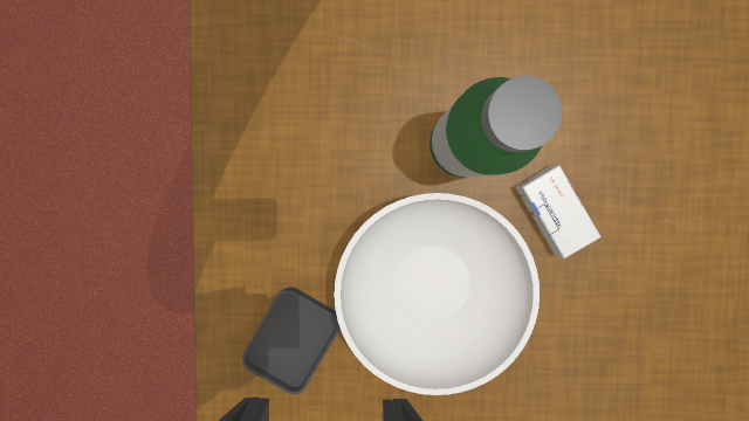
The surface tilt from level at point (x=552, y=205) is 0°.
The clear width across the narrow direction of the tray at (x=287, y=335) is 4.8 cm.
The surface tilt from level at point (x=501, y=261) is 38°.
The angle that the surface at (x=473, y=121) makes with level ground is 68°.
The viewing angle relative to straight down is 4°.
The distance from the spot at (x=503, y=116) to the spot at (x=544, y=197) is 14.0 cm.
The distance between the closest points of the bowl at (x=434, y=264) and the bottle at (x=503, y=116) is 1.3 cm.
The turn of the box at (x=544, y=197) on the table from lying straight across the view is 59°.
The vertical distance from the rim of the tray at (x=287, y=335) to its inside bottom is 0.8 cm.
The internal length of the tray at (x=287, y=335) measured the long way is 6.3 cm.
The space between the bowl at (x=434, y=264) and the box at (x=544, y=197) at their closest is 2.5 cm.
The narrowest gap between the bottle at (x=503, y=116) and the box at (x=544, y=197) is 2.4 cm.
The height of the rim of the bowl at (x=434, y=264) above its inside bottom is 3.3 cm.
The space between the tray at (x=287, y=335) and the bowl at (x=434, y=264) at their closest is 1.5 cm.
